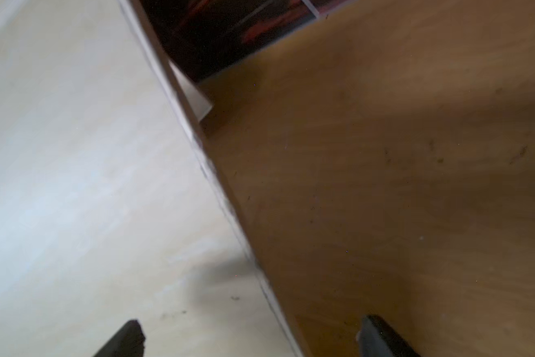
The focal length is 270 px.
**Question:** Which one, up or down in the camera frame, makes the tool point straight at the pale board located at (43, 221)?
**Answer:** up

**Question:** Along the approach direction, how far must the gripper still advance to reach the pale board located at (43, 221)?
**Answer:** 39 mm

**Question:** How should I move, left or right, to get my gripper in line with the pale board located at (43, 221)?
**Answer:** left

